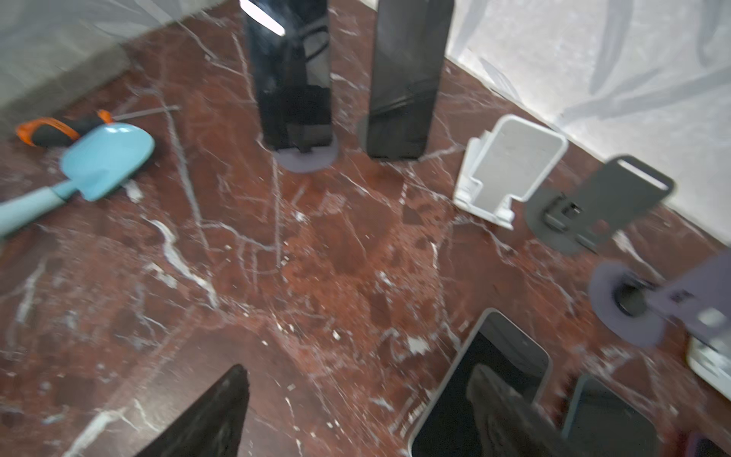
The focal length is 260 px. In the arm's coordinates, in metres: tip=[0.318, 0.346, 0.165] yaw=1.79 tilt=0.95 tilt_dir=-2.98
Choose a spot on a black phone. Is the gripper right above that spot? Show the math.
Black phone: at (498, 346)
Spot straight below the gripper: (339, 374)
Offset right in the picture ≈ 0.151 m
Offset up in the picture ≈ 0.021 m
Picture right, in the arm's axes = (cos(yaw), sin(yaw)) = (cos(1.79), sin(1.79)) = (-0.217, 0.976)
Picture up, in the arm's axes = (-sin(yaw), cos(yaw)) = (-0.976, -0.217)
Move = offset right * picture right + offset up * picture up = 0.151 * (-0.217, 0.976) + 0.021 * (-0.976, -0.217) = (-0.053, 0.143) m
Goal = tip + move = (0.318, 0.346) + (-0.053, 0.143) = (0.265, 0.489) m
Distance to move = sqrt((-0.053)^2 + 0.143^2) = 0.153 m
Lined up (within 0.02 m)? 0.153 >= 0.02, so no
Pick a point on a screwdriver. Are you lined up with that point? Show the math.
Screwdriver: at (69, 130)
Spot straight below the gripper: (339, 374)
Offset right in the picture ≈ -0.302 m
Offset up in the picture ≈ 0.225 m
Picture right, in the arm's axes = (cos(yaw), sin(yaw)) = (cos(1.79), sin(1.79)) = (-0.217, 0.976)
Picture up, in the arm's axes = (-sin(yaw), cos(yaw)) = (-0.976, -0.217)
Move = offset right * picture right + offset up * picture up = -0.302 * (-0.217, 0.976) + 0.225 * (-0.976, -0.217) = (-0.154, -0.344) m
Goal = tip + move = (0.318, 0.346) + (-0.154, -0.344) = (0.164, 0.002) m
Distance to move = sqrt((-0.154)^2 + (-0.344)^2) = 0.377 m
Lined up (within 0.02 m)? 0.377 >= 0.02, so no
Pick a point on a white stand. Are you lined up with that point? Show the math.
White stand: at (514, 156)
Spot straight below the gripper: (339, 374)
Offset right in the picture ≈ 0.170 m
Offset up in the picture ≈ 0.181 m
Picture right, in the arm's axes = (cos(yaw), sin(yaw)) = (cos(1.79), sin(1.79)) = (-0.217, 0.976)
Picture up, in the arm's axes = (-sin(yaw), cos(yaw)) = (-0.976, -0.217)
Move = offset right * picture right + offset up * picture up = 0.170 * (-0.217, 0.976) + 0.181 * (-0.976, -0.217) = (-0.214, 0.127) m
Goal = tip + move = (0.318, 0.346) + (-0.214, 0.127) = (0.104, 0.473) m
Distance to move = sqrt((-0.214)^2 + 0.127^2) = 0.249 m
Lined up (within 0.02 m)? 0.249 >= 0.02, so no
